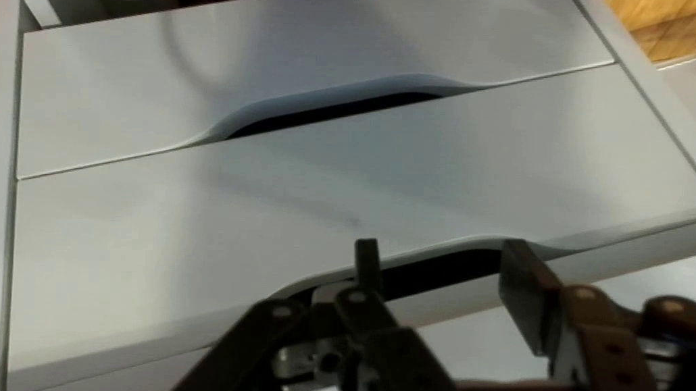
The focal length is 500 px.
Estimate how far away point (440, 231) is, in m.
0.223
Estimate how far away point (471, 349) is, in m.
0.186
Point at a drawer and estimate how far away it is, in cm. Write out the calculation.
Location: (163, 236)
Endpoints: (11, 289), (660, 125)
Span in the image = √((660 - 11)² + (289 - 125)²) = 669 px
Physical span ≈ 31.0 cm
Depth = focal length × physical span / span in the image = 500 × 31.0 / 669 = 23.2 cm
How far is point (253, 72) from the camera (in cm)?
26.6
